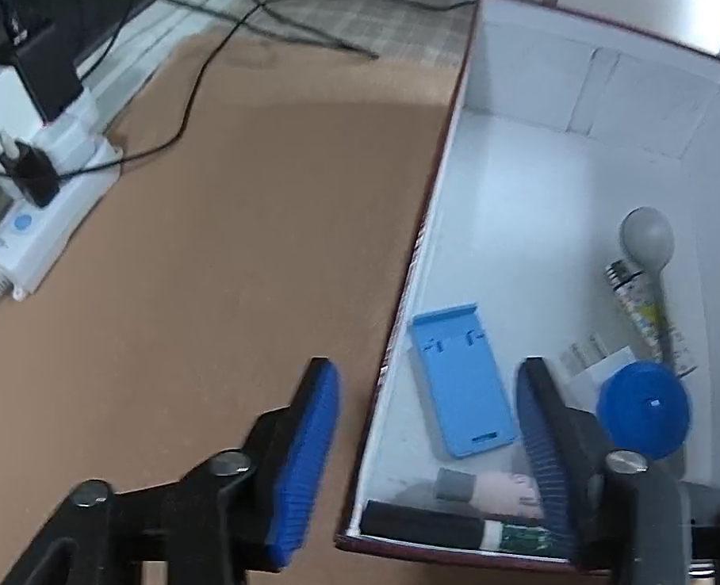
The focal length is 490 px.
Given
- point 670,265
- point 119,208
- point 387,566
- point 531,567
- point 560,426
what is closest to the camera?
point 560,426

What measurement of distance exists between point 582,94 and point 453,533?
11.69 inches

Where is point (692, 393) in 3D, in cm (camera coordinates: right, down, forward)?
(18.8, 6.4, 23.0)

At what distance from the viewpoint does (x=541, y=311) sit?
0.858ft

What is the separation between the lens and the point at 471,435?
22.7 centimetres

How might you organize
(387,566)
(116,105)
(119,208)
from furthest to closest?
(116,105), (119,208), (387,566)

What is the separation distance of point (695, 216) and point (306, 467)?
1.075ft

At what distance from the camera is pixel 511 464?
22.2 cm

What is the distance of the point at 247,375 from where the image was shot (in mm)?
253

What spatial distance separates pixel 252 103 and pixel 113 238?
0.151 meters

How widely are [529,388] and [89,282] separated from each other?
282 mm

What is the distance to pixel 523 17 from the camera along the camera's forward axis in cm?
26.5

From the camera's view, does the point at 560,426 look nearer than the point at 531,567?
Yes

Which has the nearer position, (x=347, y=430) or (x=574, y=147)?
(x=347, y=430)

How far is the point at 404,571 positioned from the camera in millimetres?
202

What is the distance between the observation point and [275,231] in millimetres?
297

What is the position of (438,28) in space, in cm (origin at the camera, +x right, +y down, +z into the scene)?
(6.9, -25.0, 40.9)

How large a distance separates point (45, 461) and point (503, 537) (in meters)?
0.247

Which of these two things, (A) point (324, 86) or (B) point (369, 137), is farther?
(A) point (324, 86)

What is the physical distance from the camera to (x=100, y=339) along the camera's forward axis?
0.869 ft

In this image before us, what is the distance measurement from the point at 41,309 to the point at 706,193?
46.0 centimetres

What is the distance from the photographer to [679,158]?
0.316m

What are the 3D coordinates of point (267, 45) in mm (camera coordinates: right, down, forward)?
(-91, -223, 402)
